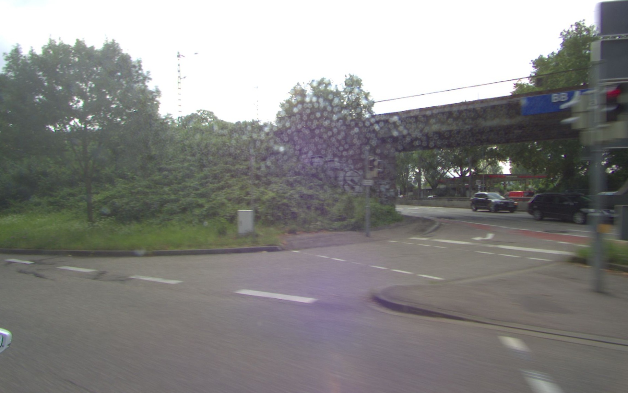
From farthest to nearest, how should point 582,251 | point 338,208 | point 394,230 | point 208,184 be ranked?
1. point 208,184
2. point 338,208
3. point 394,230
4. point 582,251

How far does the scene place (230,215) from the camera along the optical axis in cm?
1337

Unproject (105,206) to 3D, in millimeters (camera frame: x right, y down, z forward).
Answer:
(-11449, 514, 18329)

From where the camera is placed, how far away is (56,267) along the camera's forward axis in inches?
334

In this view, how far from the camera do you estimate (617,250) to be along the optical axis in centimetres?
699

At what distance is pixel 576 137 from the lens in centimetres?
554

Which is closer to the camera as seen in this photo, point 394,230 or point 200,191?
point 394,230

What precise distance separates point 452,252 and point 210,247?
24.9ft

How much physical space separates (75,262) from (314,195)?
39.9 ft

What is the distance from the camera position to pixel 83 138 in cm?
1460

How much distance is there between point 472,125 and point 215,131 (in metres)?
18.5

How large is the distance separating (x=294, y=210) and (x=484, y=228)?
9.53m

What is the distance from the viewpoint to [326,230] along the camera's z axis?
15532 millimetres

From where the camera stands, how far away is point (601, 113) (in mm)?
6444

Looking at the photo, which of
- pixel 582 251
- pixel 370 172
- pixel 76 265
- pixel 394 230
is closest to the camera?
pixel 582 251

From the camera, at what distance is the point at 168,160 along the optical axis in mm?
22888

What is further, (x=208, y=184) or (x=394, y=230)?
(x=208, y=184)

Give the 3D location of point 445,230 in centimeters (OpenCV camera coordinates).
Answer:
(634, 156, 1638)

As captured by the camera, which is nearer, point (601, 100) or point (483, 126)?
point (601, 100)

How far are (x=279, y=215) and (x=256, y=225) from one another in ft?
4.42

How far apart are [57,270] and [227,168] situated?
1338 centimetres

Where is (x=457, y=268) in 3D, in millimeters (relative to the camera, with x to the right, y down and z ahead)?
(3244, 1574, 7658)

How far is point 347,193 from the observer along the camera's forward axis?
76.4 ft
